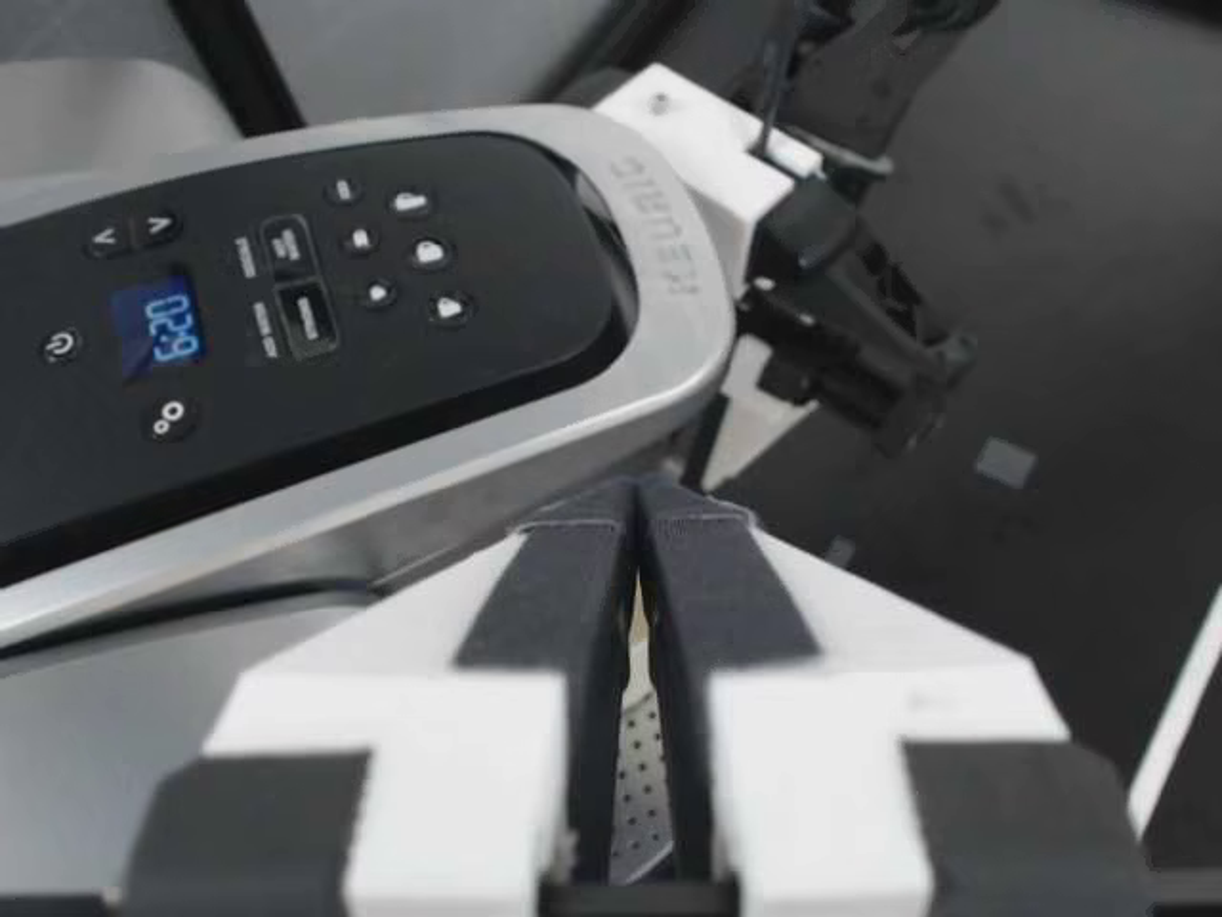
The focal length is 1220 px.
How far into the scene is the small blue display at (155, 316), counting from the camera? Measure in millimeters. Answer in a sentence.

The small blue display at (155, 316) is at a depth of 259 millimeters.

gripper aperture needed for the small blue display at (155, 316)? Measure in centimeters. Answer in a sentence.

Measured across, the small blue display at (155, 316) comes to 1.7 centimeters.

